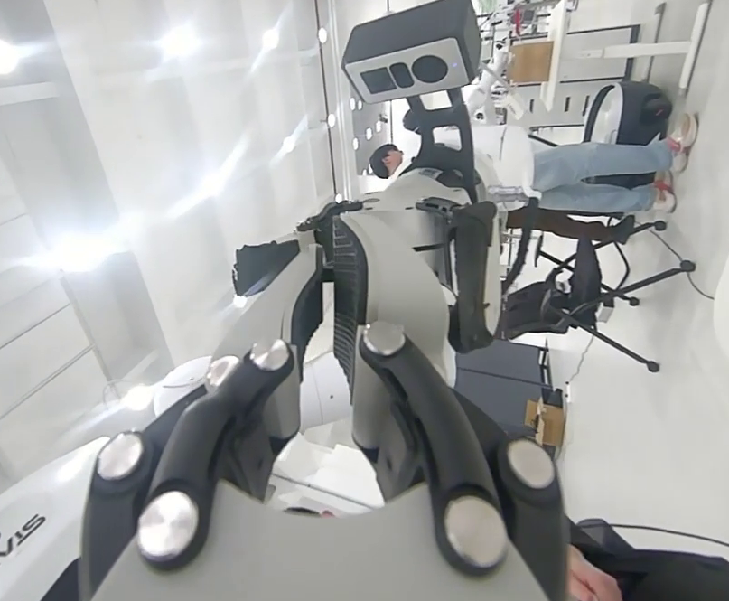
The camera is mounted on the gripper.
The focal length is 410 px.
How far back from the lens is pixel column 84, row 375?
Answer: 3.64 m
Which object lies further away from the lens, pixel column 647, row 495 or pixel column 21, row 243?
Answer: pixel column 21, row 243
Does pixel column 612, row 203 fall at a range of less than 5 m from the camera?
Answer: yep
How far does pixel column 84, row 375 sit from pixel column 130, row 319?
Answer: 0.66 m
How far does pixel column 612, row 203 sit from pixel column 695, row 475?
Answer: 1.38 m
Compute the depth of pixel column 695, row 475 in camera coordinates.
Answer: 2.02 m
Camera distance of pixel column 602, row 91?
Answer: 2.57 m
